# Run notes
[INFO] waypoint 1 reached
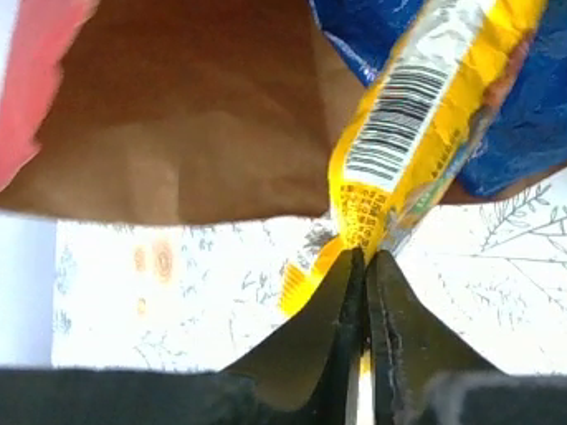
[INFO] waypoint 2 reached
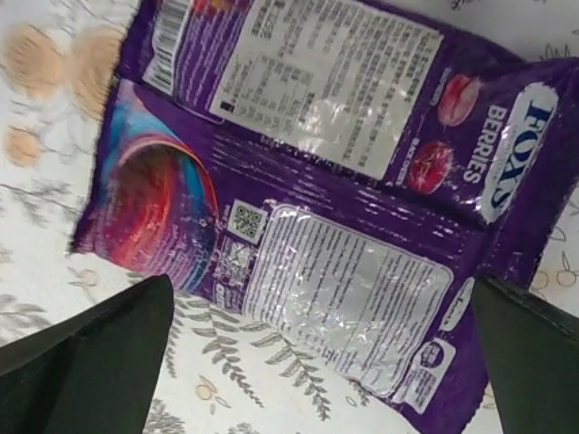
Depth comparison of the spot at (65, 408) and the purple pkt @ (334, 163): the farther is the purple pkt @ (334, 163).
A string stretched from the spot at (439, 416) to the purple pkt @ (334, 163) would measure 4 inches.
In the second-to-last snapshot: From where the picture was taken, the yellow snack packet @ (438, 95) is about 6 inches away.
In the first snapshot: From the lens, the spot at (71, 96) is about 8 inches away.
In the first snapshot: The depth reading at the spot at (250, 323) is 15 inches.
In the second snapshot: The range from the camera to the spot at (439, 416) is 7 inches.
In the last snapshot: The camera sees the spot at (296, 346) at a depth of 9 inches.
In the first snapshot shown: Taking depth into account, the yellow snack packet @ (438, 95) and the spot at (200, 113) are 4 inches apart.
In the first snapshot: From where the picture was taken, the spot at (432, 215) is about 11 inches away.
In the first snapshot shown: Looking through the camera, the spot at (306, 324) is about 4 inches away.
